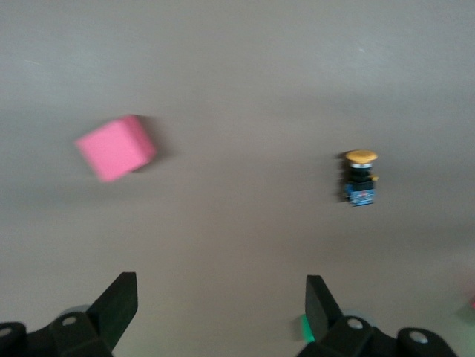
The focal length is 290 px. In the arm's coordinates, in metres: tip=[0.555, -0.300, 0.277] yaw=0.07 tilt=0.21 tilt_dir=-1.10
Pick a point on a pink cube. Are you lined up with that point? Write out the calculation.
Pink cube: pixel (117, 148)
Where the gripper would land: (217, 173)
Gap right in the picture ≈ -0.119 m
Gap up in the picture ≈ 0.051 m
Picture right, in the arm's axes = (cos(yaw), sin(yaw)) = (cos(0.07), sin(0.07)) = (0.998, 0.070)
Picture up, in the arm's axes = (-sin(yaw), cos(yaw)) = (-0.070, 0.998)
Move = gap right * picture right + gap up * picture up = -0.119 * (0.998, 0.070) + 0.051 * (-0.070, 0.998) = (-0.122, 0.043) m
Target = tip + move = (0.555, -0.300) + (-0.122, 0.043) = (0.433, -0.257) m
Distance to move = sqrt((-0.122)^2 + 0.043^2) = 0.129 m
Lined up (within 0.02 m)? 0.129 >= 0.02, so no
